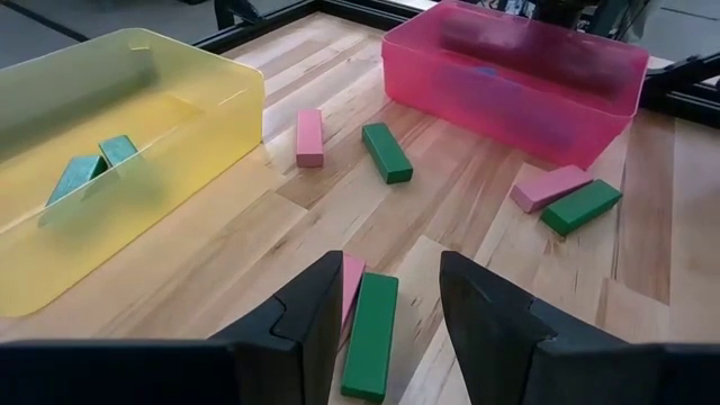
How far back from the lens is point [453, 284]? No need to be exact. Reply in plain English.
The distance from the camera to point [453, 284] is 9 centimeters.
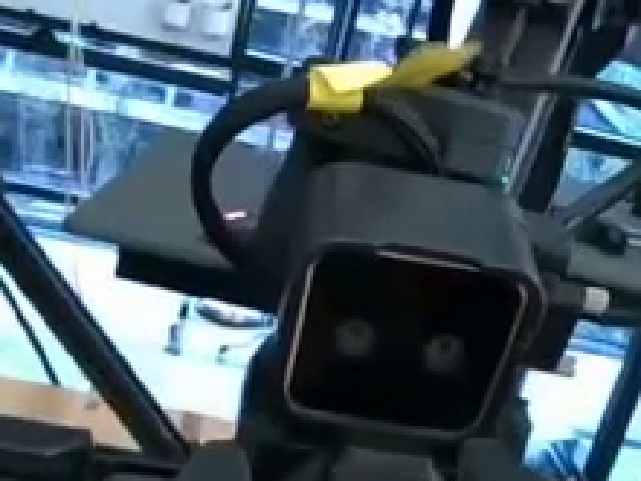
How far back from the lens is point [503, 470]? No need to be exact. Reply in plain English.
The distance from the camera to point [503, 470] is 10 centimeters.
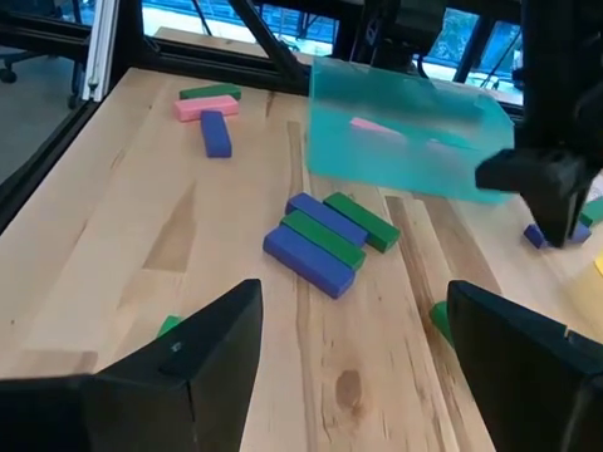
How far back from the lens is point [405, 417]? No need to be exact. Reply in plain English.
The distance from the camera to point [405, 417] is 25 centimeters.
